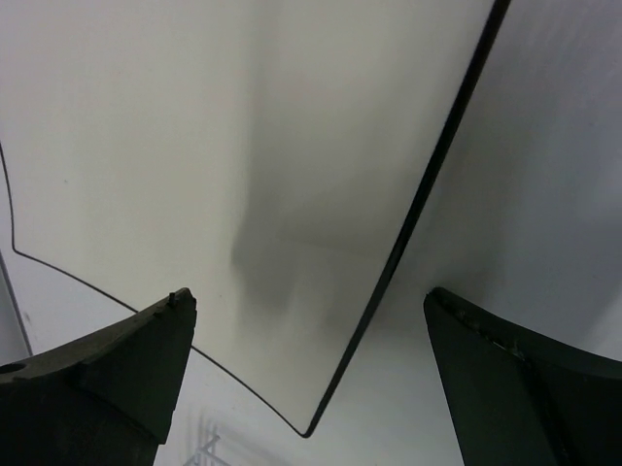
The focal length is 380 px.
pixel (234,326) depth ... 21.2 cm.
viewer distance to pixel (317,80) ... 12.7 cm.
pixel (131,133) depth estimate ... 17.6 cm.
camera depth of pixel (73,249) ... 24.9 cm.
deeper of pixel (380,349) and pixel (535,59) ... Pixel (380,349).
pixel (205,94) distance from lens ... 14.7 cm.
